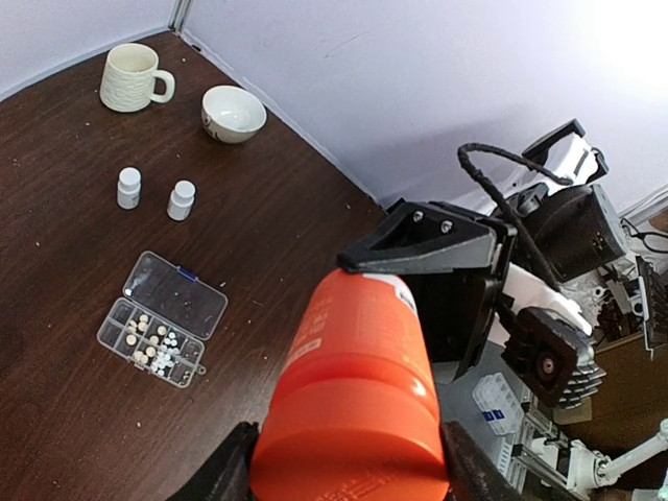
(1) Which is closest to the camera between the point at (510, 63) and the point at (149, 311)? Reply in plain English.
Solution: Depth-wise, of the point at (510, 63) and the point at (149, 311), the nearer is the point at (149, 311).
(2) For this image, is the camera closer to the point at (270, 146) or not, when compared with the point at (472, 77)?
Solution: No.
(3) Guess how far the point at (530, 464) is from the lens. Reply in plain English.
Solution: From the lens, the point at (530, 464) is about 641 millimetres away.
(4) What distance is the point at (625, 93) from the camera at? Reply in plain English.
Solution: The depth of the point at (625, 93) is 427 millimetres.
